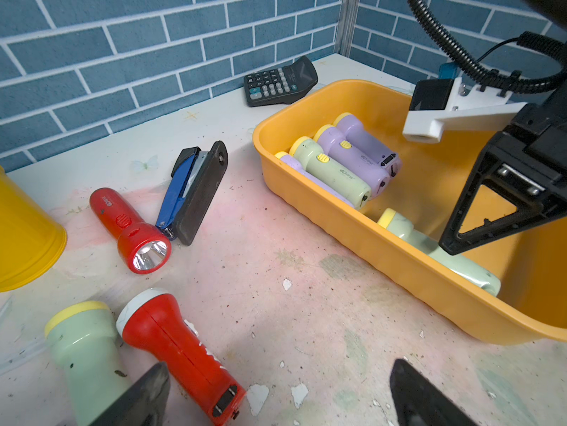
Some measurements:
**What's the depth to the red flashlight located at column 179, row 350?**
18.0 centimeters.

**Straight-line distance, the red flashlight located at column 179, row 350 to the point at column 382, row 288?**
20.3 centimeters.

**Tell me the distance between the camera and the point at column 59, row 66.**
36.3 centimeters.

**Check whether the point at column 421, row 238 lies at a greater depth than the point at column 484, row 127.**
Yes.

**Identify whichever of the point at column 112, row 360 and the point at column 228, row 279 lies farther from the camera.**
The point at column 228, row 279.

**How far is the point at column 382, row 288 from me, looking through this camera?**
25.4 centimeters.

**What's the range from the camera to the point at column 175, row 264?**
26.7 centimeters.

